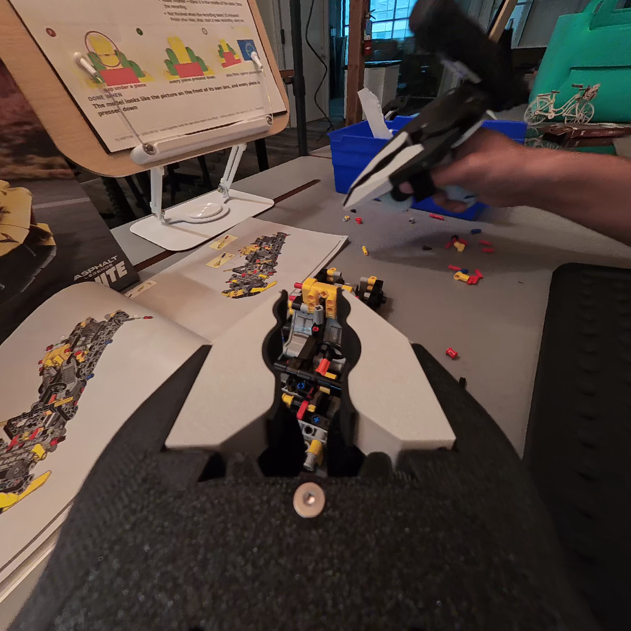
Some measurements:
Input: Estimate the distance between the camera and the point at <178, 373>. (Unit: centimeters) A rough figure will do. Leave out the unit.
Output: 8
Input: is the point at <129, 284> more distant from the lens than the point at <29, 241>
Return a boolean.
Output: True
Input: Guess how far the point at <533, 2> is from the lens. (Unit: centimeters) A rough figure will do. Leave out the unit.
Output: 464
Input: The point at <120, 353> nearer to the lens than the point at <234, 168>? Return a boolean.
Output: True
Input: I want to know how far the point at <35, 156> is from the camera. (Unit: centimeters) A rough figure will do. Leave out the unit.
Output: 24
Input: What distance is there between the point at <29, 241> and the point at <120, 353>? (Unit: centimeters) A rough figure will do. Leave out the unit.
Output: 15
